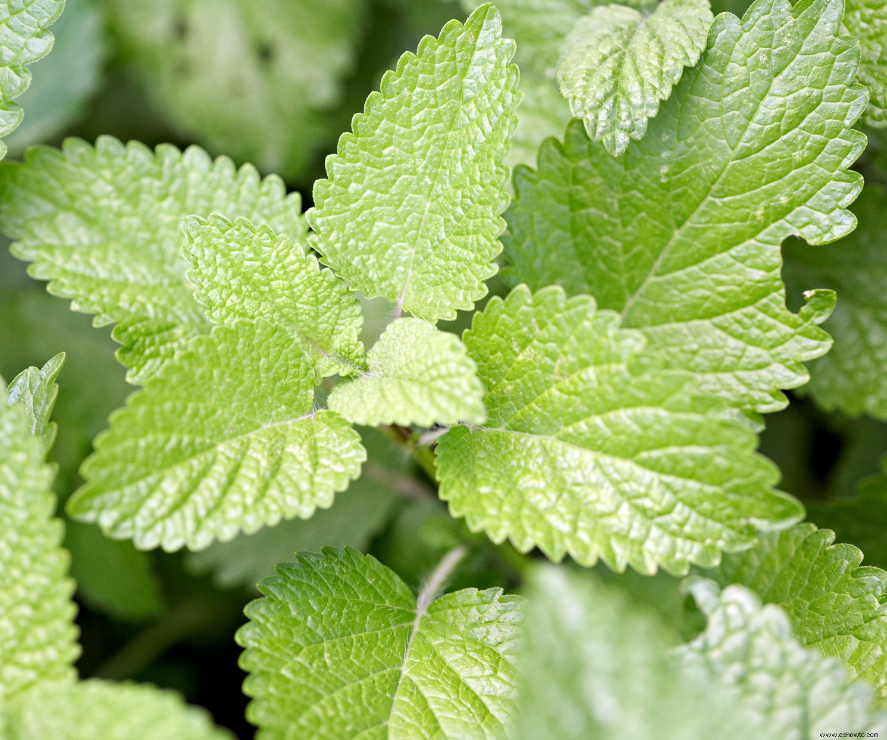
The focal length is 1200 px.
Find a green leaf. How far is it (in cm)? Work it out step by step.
Location: (601, 445)
Endpoints: (466, 344), (785, 525)
Size in pixels = √((785 - 466)² + (525 - 344)²) = 367 px
True size ≈ 5.3 cm
Distance from the camera = focal length · true size / size in pixels = 1200 · 5.3 / 367 = 17.3 cm
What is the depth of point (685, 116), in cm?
19.8
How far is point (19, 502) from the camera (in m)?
0.167
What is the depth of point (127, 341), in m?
0.198
